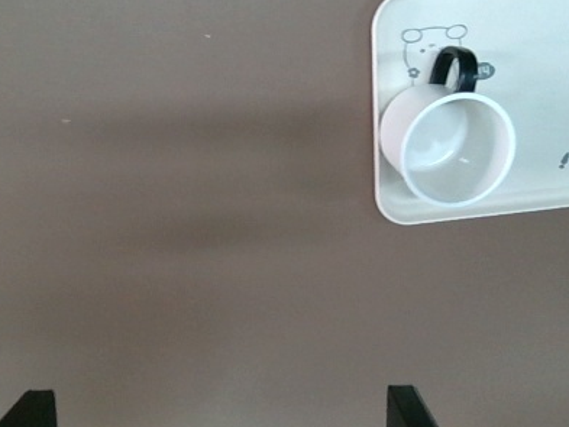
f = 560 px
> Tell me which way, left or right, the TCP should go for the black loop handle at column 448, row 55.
right
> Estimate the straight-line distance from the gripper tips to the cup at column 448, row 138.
16.2 in
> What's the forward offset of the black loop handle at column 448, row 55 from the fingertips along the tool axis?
12.7 in
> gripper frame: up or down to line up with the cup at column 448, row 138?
up
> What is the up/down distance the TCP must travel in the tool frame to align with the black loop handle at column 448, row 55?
up by 5.8 in
